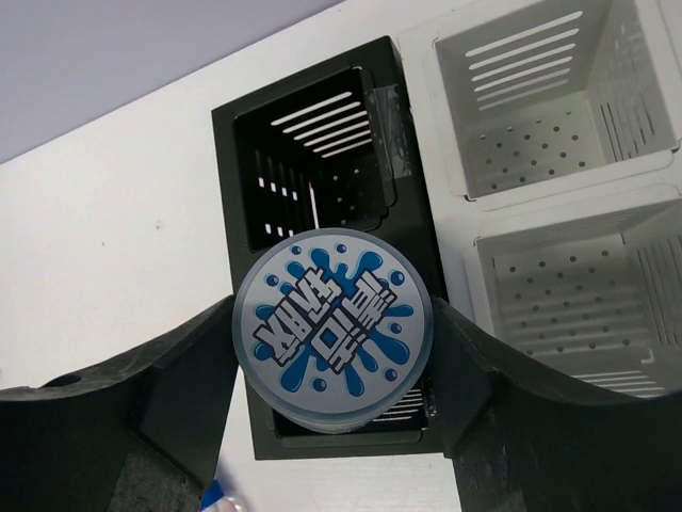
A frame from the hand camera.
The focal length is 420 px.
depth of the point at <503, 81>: 226 millimetres
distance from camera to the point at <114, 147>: 452 millimetres
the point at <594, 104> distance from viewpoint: 242 millimetres
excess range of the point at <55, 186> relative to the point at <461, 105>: 245 millimetres
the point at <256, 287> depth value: 126 millimetres
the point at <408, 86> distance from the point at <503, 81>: 72 millimetres
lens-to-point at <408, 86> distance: 187 millimetres
